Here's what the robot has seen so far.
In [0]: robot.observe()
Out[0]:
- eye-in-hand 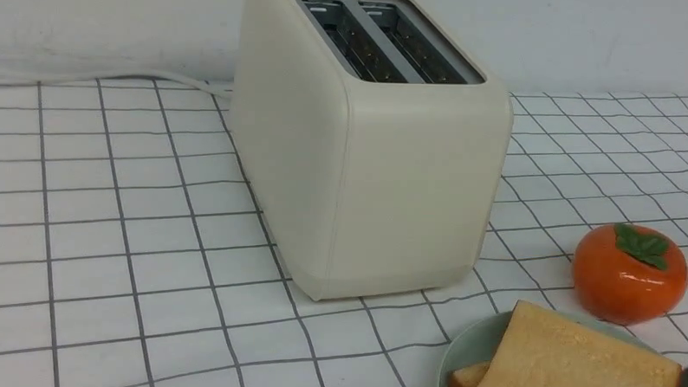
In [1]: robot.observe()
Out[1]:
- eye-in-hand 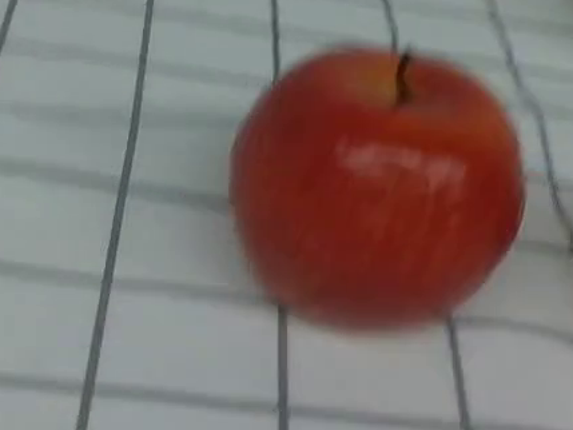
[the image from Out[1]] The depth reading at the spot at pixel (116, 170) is 35 cm.
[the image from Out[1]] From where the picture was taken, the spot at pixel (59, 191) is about 34 cm away.
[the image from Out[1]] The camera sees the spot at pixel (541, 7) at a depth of 51 cm.
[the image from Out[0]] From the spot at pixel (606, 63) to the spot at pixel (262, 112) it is 51 cm.
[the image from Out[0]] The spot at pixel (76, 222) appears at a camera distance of 57 cm.
